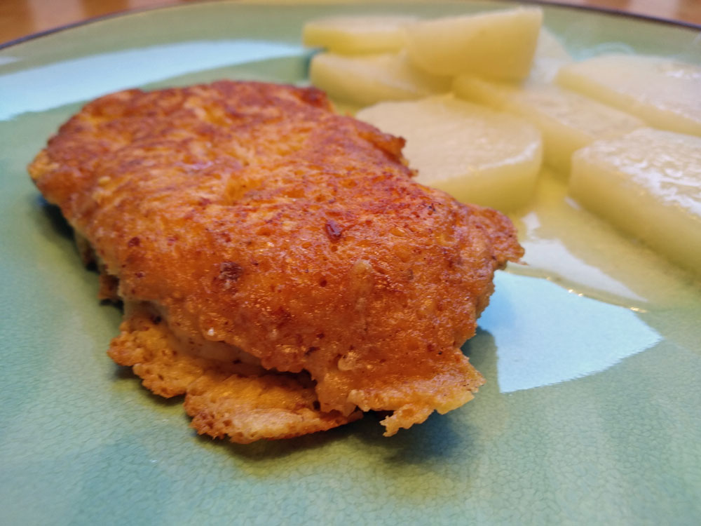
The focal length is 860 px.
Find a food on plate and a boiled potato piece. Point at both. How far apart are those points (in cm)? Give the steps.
Food on plate: pixel (275, 257), depth: about 17.4 cm
Boiled potato piece: pixel (552, 114), depth: about 26.1 cm
Difference across the image: about 8.8 cm
Depth difference = 26.1 - 17.4 = 8.7 cm
Total distance = sqrt(difference across the image^2 + depth difference^2) = sqrt(8.8^2 + 8.7^2) = 12.4 cm
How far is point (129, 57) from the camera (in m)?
0.300
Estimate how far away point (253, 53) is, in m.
0.317
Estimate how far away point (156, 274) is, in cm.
17.9
